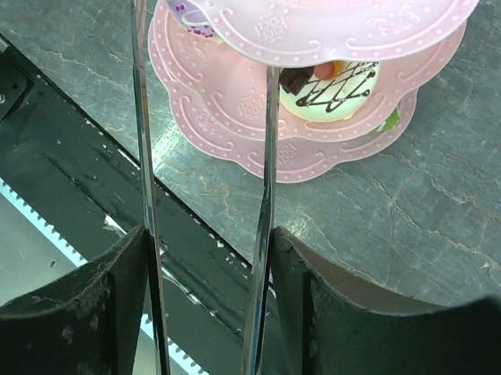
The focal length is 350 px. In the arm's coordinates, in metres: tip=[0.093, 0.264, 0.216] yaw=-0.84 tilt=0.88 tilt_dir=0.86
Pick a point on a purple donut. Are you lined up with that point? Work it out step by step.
Purple donut: pixel (184, 12)
Where the gripper would land if it went straight down: (242, 207)
Error right in the image: about -0.026 m
Error up in the image: about 0.132 m
Image right, in the arm's axes = (cos(yaw), sin(yaw)) = (cos(-0.84), sin(-0.84)) = (0.667, -0.745)
Image up, in the arm's axes = (-sin(yaw), cos(yaw)) = (0.745, 0.667)
Move = error right * image right + error up * image up = -0.026 * (0.667, -0.745) + 0.132 * (0.745, 0.667) = (0.081, 0.107) m
Goal = tip + move = (0.093, 0.264) + (0.081, 0.107) = (0.174, 0.371) m
Distance to move = sqrt(0.081^2 + 0.107^2) = 0.134 m
Lined up (within 0.02 m)? 0.134 >= 0.02, so no
